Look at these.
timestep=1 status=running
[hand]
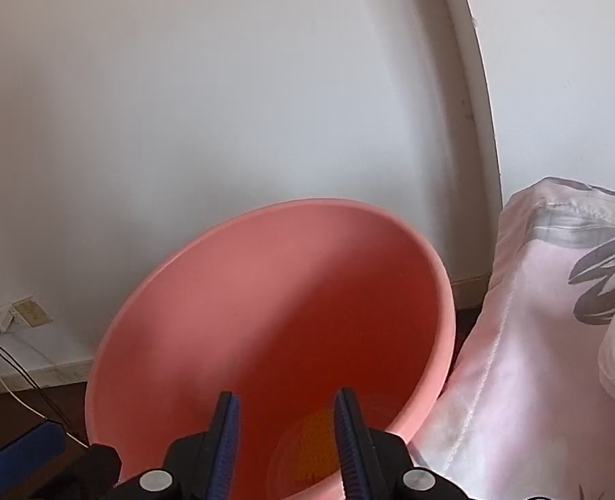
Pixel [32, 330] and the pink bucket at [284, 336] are 908 mm apart.
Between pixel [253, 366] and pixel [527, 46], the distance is 460 mm.
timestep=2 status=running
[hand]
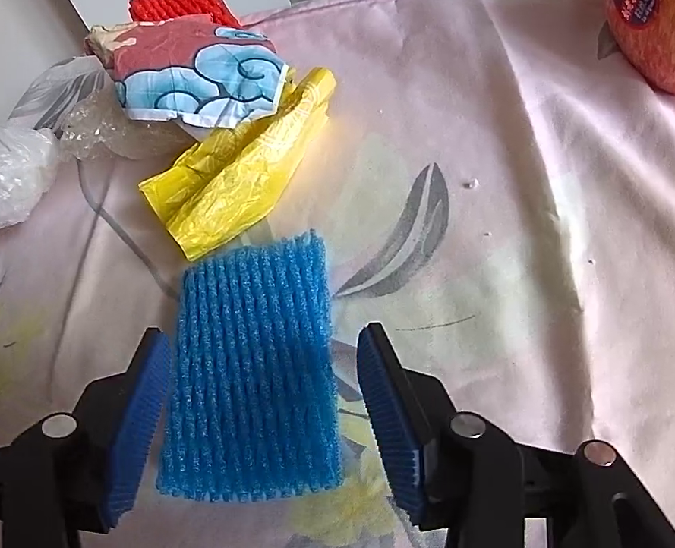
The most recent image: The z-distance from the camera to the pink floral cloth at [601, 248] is 146 mm.
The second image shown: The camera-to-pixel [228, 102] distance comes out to 169 mm.
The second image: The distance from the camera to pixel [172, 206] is 189 mm.
